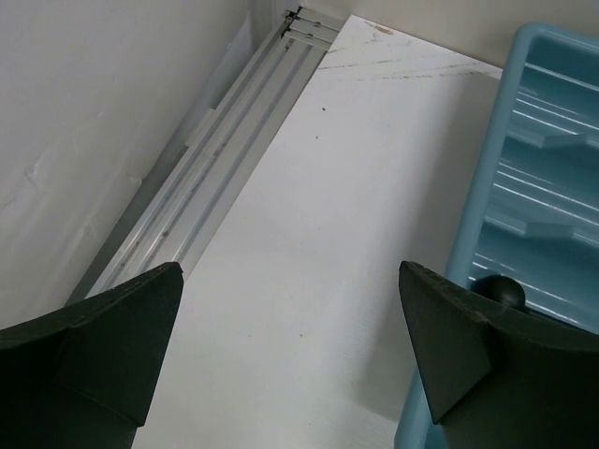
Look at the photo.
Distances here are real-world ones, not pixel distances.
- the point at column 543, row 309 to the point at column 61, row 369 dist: 43 centimeters
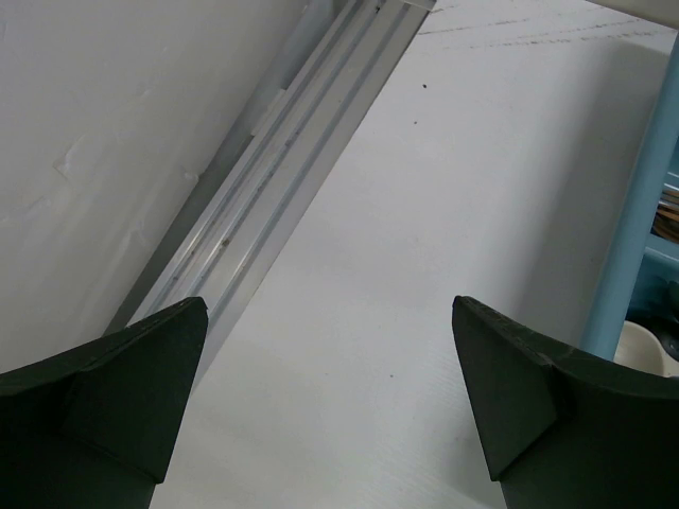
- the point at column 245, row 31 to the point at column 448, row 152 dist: 25 centimeters
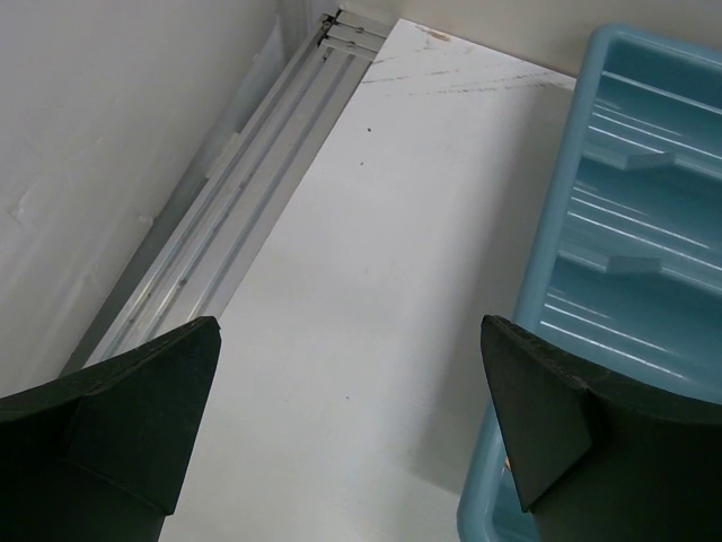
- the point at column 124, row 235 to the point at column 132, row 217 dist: 2 centimeters
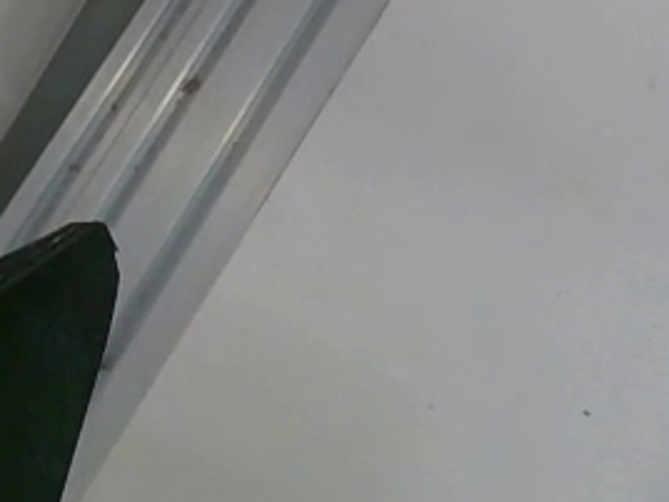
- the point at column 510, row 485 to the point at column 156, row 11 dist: 23 centimeters
